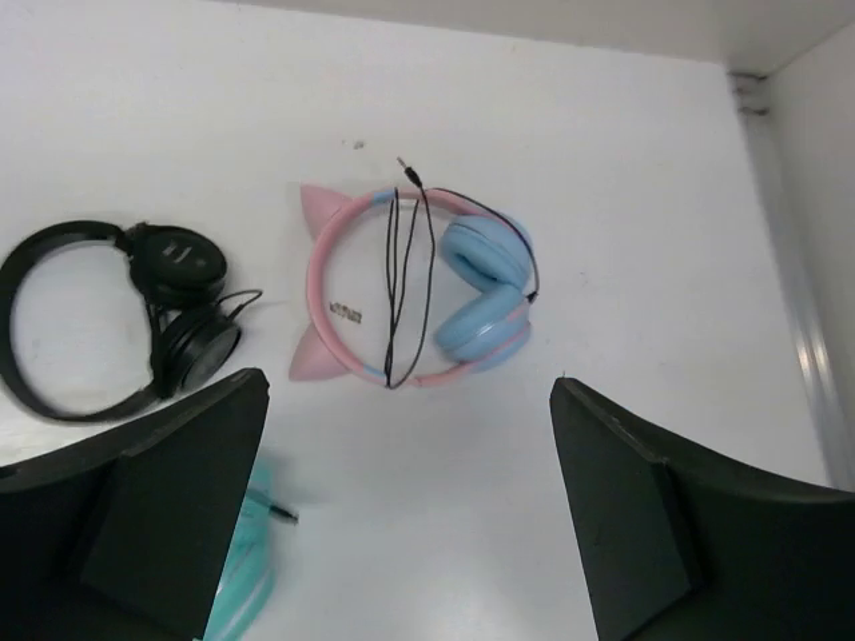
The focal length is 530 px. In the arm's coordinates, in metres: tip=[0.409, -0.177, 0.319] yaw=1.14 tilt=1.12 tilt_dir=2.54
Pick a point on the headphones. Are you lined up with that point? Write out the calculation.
Headphones: pixel (179, 267)
Where the gripper would land if lowered vertically: (298, 417)
Error right in the picture ≈ -0.097 m
Error up in the picture ≈ 0.106 m
Picture right, in the arm's axes = (cos(yaw), sin(yaw)) = (cos(1.14), sin(1.14)) = (0.418, 0.909)
Picture up, in the arm's axes = (-sin(yaw), cos(yaw)) = (-0.909, 0.418)
Move = error right * picture right + error up * picture up = -0.097 * (0.418, 0.909) + 0.106 * (-0.909, 0.418) = (-0.137, -0.044) m
Goal = tip + move = (0.409, -0.177) + (-0.137, -0.044) = (0.272, -0.221) m
Distance to move = sqrt((-0.137)^2 + (-0.044)^2) = 0.144 m
Lined up (within 0.02 m)? 0.144 >= 0.02, so no
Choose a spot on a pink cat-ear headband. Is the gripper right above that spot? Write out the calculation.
Pink cat-ear headband: pixel (485, 246)
Where the gripper would land if lowered vertically: (298, 417)
Error right in the picture ≈ 0.141 m
Error up in the picture ≈ 0.145 m
Picture right, in the arm's axes = (cos(yaw), sin(yaw)) = (cos(1.14), sin(1.14)) = (0.418, 0.909)
Picture up, in the arm's axes = (-sin(yaw), cos(yaw)) = (-0.909, 0.418)
Move = error right * picture right + error up * picture up = 0.141 * (0.418, 0.909) + 0.145 * (-0.909, 0.418) = (-0.073, 0.189) m
Goal = tip + move = (0.409, -0.177) + (-0.073, 0.189) = (0.336, 0.012) m
Distance to move = sqrt((-0.073)^2 + 0.189^2) = 0.203 m
Lined up (within 0.02 m)? 0.203 >= 0.02, so no
